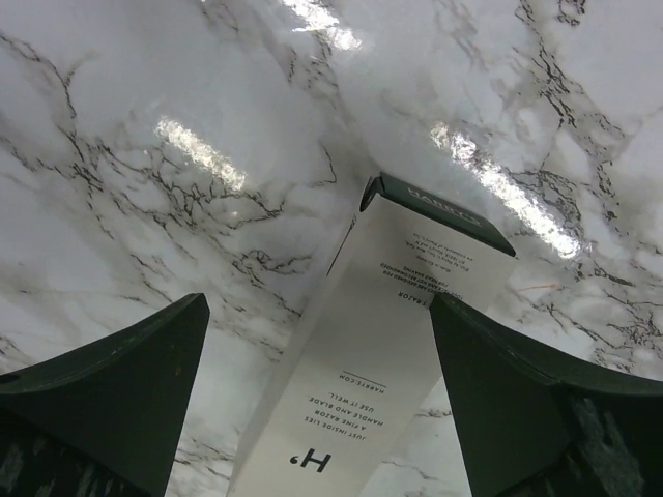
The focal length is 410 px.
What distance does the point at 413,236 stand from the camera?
0.460 ft

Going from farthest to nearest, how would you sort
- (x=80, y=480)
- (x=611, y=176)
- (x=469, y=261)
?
(x=611, y=176)
(x=469, y=261)
(x=80, y=480)

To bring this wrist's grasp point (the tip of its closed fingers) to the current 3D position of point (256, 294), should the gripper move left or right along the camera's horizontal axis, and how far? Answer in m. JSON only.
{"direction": "left", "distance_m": 0.030}

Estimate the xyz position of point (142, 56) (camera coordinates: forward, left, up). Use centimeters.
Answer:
(15.2, 7.2, 7.3)

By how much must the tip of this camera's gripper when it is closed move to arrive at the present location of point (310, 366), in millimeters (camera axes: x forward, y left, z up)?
(13, 4, -26)

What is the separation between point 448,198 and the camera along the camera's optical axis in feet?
0.55

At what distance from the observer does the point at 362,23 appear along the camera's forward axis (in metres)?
0.15

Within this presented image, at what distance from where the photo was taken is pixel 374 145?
162 millimetres

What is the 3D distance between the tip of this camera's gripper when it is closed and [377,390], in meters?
0.05

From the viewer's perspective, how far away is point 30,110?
0.16 metres

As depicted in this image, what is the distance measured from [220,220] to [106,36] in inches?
3.13

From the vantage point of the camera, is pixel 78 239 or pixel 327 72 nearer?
pixel 327 72

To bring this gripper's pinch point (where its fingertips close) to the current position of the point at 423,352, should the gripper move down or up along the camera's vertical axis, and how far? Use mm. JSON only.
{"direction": "down", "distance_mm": 20}

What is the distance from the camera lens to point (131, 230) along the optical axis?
178mm

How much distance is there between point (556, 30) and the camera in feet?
0.47

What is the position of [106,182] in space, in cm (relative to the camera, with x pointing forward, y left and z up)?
(17.0, 9.6, 2.9)

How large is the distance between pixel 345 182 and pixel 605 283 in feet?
0.41

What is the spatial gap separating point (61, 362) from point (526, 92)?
0.555ft

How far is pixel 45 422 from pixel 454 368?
4.06 inches

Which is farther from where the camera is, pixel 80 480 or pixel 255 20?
pixel 255 20

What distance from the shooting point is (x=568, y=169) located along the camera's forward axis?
163 millimetres

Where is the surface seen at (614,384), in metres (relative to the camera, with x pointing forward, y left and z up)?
(0.067, -0.047, -0.022)

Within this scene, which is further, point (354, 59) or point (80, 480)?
point (354, 59)

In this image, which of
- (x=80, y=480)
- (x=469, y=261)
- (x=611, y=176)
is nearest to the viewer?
(x=80, y=480)

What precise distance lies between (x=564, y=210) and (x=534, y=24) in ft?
0.24

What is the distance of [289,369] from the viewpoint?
6.73 inches

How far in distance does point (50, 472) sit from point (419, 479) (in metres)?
0.21
